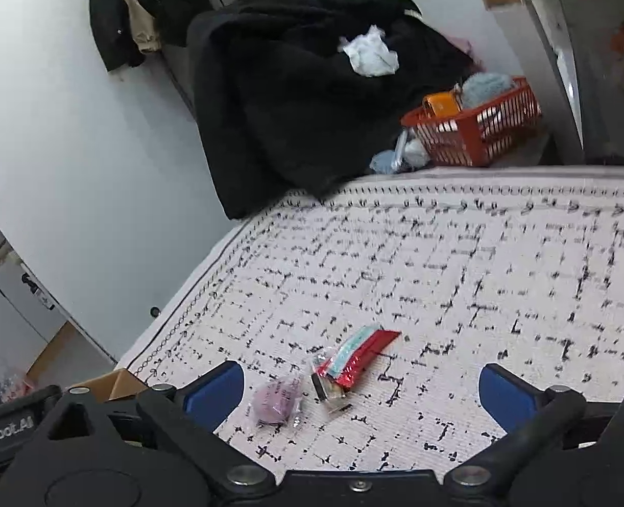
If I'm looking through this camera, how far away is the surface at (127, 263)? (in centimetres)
136.9

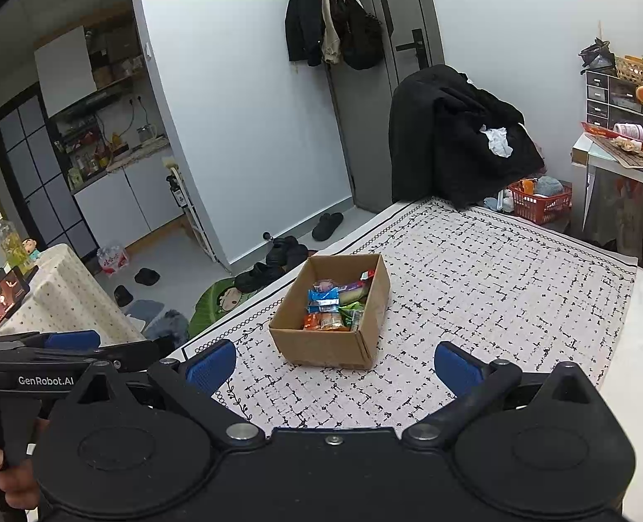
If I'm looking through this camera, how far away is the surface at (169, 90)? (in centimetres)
112.9

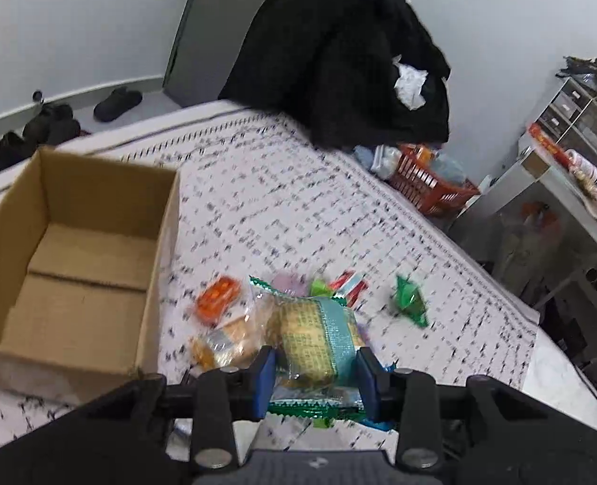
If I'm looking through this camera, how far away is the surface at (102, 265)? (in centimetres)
30.5

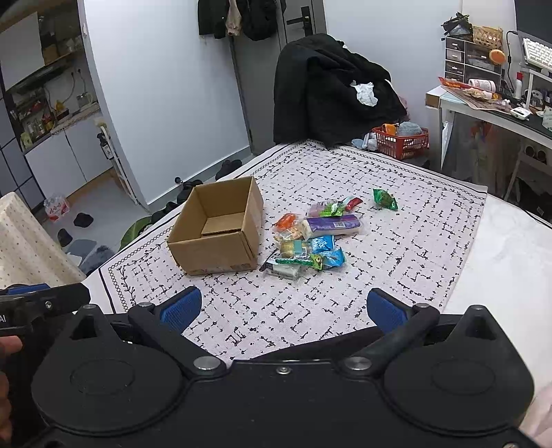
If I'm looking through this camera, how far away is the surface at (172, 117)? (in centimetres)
138.0

